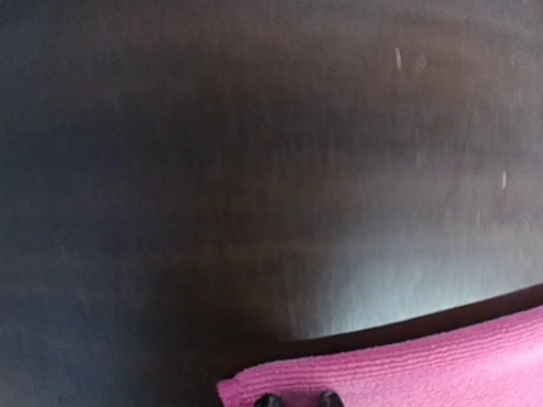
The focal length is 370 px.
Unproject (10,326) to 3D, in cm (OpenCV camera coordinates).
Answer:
(-7.5, 3.4, 8.4)

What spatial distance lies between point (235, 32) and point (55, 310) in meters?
0.083

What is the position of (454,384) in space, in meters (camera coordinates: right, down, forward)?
(0.054, 0.054, 0.092)

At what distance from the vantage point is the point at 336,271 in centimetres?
8.8

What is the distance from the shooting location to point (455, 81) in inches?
3.27

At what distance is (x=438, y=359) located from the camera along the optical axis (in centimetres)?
9.0

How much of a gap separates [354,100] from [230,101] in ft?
0.093

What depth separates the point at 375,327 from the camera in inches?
3.61

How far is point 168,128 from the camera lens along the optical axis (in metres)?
0.080

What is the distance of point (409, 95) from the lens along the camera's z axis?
8.3 cm

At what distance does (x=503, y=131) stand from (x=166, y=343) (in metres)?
0.106

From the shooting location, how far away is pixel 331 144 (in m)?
0.083

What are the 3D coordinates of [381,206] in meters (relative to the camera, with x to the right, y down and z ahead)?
(0.027, 0.001, 0.086)

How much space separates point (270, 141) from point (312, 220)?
2.1 centimetres

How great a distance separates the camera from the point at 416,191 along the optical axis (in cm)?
8.7

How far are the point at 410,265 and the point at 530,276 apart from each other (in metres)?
0.045

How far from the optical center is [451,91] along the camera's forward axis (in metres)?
0.083
